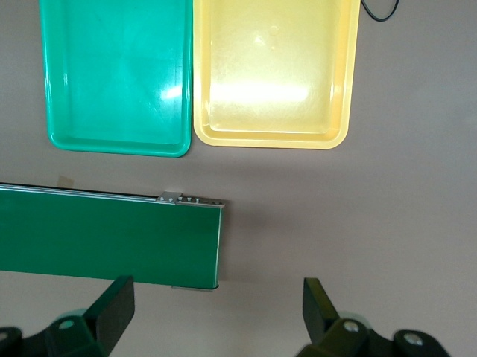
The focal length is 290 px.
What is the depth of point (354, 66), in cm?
49.8
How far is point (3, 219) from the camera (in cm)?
48.7
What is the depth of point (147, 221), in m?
0.486
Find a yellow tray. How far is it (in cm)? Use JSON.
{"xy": [273, 59], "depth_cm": 49.7}
